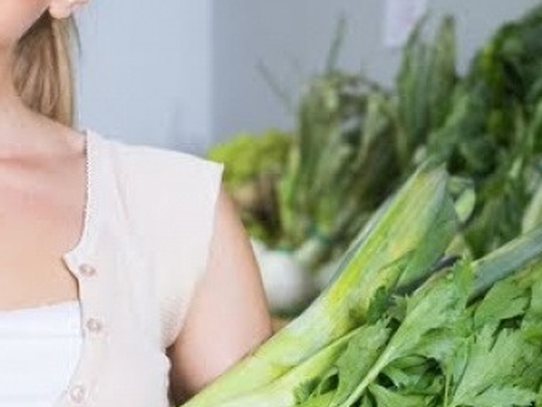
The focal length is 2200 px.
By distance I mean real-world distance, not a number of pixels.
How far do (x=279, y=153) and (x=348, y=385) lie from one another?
300 centimetres

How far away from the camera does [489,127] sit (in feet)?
13.0

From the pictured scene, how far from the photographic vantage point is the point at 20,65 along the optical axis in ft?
7.50

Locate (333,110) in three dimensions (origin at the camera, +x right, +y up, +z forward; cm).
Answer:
(13, 20, 473)

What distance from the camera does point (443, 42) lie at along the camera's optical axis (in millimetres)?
4278

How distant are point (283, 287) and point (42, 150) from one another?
83.7 inches

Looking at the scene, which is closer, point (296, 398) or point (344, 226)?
point (296, 398)

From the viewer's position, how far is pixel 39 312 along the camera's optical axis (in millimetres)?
2050

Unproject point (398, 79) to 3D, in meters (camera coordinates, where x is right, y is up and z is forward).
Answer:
(0.25, 0.25, 4.40)

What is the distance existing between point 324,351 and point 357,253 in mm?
165

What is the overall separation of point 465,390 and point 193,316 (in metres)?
0.31

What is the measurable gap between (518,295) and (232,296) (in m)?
0.30

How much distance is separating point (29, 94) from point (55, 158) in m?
0.10

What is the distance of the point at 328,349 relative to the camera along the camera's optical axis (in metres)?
2.17

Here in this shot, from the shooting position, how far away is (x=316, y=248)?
4433 millimetres

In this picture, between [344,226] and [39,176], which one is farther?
[344,226]

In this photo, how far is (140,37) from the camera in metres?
6.33

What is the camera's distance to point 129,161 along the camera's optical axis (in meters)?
2.23

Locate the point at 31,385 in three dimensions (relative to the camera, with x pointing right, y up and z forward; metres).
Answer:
(-0.22, -0.17, 2.02)

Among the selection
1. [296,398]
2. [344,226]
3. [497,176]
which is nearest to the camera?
[296,398]

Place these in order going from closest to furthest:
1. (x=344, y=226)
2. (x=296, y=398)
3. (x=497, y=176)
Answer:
1. (x=296, y=398)
2. (x=497, y=176)
3. (x=344, y=226)

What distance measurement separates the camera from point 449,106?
426 cm
